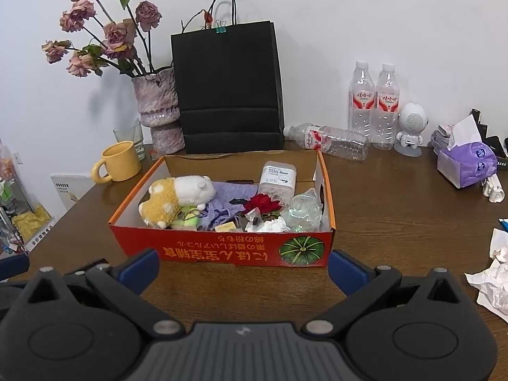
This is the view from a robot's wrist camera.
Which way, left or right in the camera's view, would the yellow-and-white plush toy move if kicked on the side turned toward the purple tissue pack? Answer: left
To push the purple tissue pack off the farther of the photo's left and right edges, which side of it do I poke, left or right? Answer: right
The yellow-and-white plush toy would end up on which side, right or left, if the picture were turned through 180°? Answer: right
